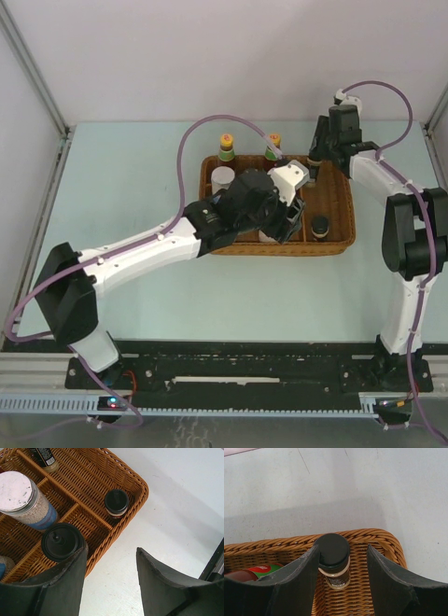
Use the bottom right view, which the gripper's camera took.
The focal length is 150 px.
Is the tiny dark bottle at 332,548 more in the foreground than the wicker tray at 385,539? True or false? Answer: True
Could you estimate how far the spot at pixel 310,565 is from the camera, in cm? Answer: Somewhere near 10.5 cm.
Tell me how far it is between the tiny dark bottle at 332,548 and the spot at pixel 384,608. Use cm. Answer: approx 7.9 cm
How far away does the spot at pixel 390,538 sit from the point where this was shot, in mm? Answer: Roughly 188 mm from the viewpoint.
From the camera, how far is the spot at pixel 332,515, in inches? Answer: Its depth is about 10.7 in.
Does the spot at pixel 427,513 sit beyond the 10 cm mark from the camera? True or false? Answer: True
